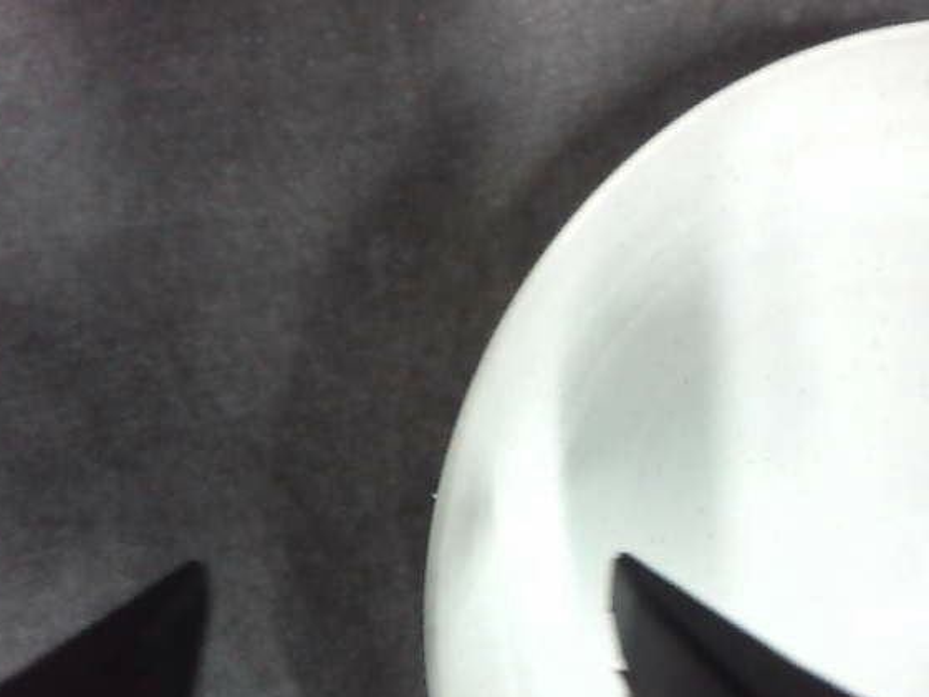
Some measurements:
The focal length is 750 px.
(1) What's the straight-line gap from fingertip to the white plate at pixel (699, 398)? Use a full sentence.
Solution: The straight-line distance between the gripper tips and the white plate is 72 millimetres.
